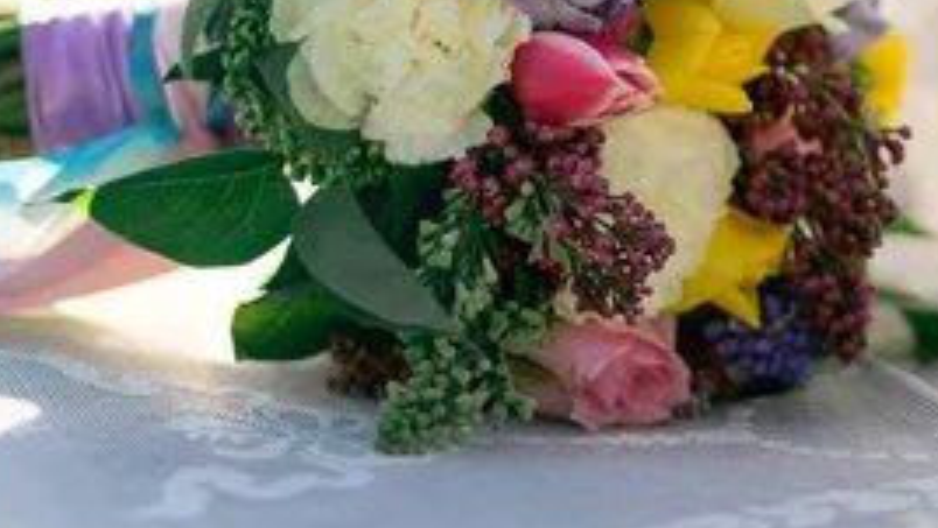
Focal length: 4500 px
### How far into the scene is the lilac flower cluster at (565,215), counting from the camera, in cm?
129.2 centimeters.

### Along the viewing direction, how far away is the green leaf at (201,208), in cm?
133.6 centimeters.

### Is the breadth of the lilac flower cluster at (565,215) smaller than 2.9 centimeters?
No.

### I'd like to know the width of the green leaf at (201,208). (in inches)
1.3 inches.

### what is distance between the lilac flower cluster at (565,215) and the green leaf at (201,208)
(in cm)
11.5 centimeters.

